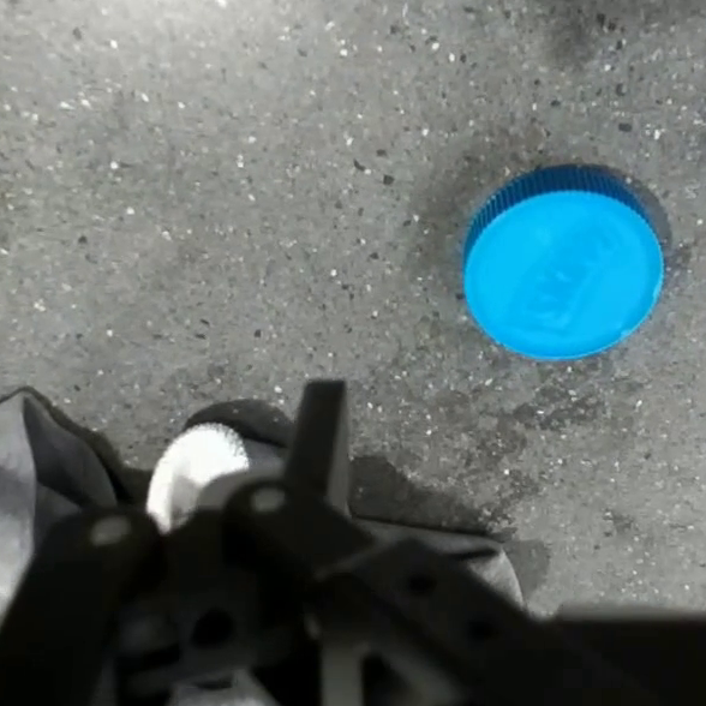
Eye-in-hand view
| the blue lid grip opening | 7 cm |
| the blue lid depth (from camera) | 31 cm |
